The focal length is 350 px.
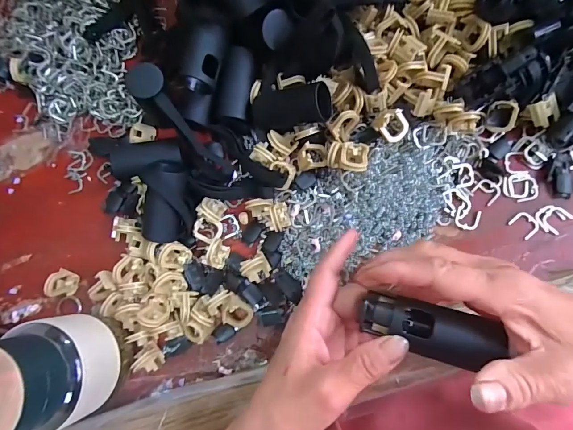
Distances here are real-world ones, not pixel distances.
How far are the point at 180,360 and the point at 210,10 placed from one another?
0.947 feet

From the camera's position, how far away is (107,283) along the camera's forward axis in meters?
0.297

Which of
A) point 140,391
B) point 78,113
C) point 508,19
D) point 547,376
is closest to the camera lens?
point 547,376

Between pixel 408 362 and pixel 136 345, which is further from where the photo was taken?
pixel 136 345

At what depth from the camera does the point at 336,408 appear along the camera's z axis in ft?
0.617

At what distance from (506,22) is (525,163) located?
109mm

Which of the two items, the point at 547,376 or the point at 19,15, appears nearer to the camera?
the point at 547,376

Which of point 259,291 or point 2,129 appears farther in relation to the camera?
point 2,129

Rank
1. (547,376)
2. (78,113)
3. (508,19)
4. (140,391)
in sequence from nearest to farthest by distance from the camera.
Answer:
(547,376), (508,19), (140,391), (78,113)

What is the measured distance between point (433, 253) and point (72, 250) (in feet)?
1.052

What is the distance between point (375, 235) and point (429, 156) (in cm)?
7.9

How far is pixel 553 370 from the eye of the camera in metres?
0.158

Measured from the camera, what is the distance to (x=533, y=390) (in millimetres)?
153

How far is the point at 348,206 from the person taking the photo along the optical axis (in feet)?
0.946

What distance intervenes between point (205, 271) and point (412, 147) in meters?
0.204

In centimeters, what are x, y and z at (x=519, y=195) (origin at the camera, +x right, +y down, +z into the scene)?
(18.7, -1.6, 28.0)

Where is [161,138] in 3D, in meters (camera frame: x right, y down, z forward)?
(-0.119, -0.073, 0.333)

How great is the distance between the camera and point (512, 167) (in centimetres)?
28.4

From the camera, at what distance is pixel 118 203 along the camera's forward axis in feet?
1.058

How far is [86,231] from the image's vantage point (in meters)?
0.330

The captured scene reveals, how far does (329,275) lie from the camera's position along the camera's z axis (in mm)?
227

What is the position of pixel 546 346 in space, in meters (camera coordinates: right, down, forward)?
(0.125, 0.064, 0.168)

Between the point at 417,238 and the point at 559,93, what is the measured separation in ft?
0.505
